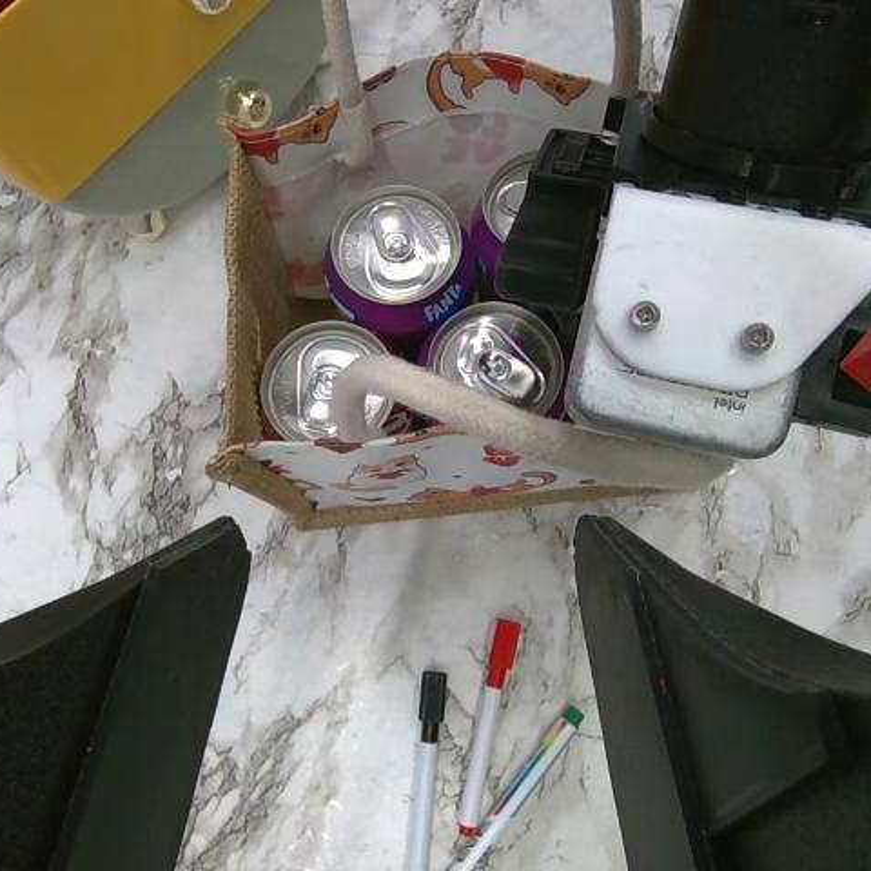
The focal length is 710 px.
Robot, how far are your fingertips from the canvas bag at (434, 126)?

approx 8.9 inches

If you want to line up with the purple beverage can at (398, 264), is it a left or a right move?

I'm going with left.

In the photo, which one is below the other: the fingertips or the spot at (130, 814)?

In the photo, the spot at (130, 814) is below the fingertips.

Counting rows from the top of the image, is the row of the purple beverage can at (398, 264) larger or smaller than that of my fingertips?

The row number is smaller for the purple beverage can at (398, 264).

